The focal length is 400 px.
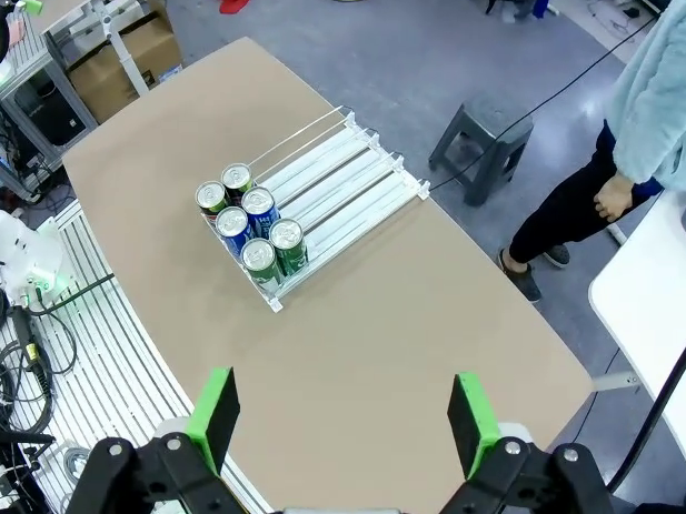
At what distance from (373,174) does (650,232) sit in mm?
703

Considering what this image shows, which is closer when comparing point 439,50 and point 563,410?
point 563,410

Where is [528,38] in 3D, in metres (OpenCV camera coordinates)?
(1.283, -1.518, 2.275)

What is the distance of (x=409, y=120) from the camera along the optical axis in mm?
1958

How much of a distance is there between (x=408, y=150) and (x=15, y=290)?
1716 millimetres

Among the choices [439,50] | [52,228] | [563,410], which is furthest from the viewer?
[439,50]

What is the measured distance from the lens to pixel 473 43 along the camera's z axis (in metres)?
2.200

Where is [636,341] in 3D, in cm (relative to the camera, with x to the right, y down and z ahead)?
(63.1, 17.6, 68.4)

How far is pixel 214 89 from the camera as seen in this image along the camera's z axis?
89.0 centimetres

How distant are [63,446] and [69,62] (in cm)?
201.2

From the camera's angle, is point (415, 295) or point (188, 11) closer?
point (415, 295)

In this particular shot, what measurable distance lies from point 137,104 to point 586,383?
1.204 meters

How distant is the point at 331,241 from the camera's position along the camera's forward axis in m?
0.742

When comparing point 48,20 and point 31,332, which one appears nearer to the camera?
point 31,332

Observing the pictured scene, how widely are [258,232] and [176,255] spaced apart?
0.653ft

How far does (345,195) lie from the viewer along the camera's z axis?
30.57 inches

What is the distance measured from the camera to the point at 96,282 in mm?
807

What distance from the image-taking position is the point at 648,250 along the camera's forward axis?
0.759 metres

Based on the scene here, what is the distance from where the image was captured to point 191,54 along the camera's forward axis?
83.11 inches

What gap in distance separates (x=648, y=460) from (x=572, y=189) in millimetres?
1463

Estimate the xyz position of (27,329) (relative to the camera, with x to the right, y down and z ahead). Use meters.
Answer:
(-0.776, 0.173, 0.756)

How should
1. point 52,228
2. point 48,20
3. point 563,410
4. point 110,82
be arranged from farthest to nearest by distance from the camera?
point 110,82, point 48,20, point 52,228, point 563,410

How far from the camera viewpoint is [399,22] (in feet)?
7.330
